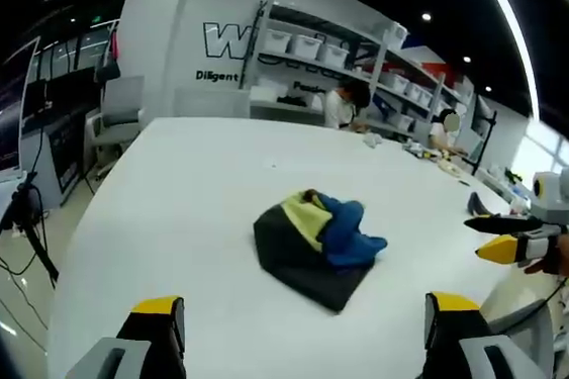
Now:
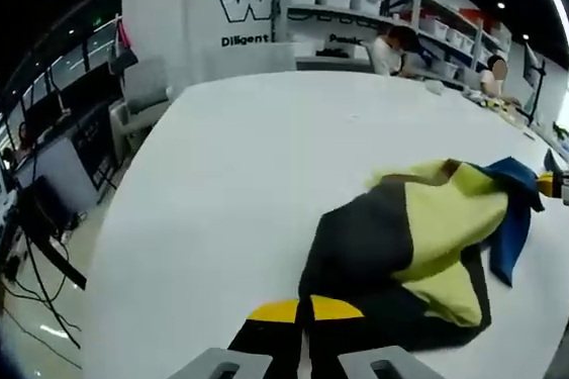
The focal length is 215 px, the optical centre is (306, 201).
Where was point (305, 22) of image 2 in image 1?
[274, 67]
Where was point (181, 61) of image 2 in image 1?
[157, 86]
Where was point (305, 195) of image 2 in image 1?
[214, 216]
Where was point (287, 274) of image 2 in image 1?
[191, 256]
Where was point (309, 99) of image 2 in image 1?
[245, 148]
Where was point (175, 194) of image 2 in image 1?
[136, 204]
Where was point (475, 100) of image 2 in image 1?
[413, 152]
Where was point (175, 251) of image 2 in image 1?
[132, 236]
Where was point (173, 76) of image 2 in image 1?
[147, 99]
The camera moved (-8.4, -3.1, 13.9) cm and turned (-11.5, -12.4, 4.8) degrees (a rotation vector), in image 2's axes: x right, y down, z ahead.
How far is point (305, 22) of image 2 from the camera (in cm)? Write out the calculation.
Match in image 1: (274, 67)
Lens distortion: too large to triangulate
Estimated depth ≈ 184.7 cm
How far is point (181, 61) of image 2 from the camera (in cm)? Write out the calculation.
Match in image 1: (157, 86)
Lens distortion: too large to triangulate
Estimated depth ≈ 150.1 cm
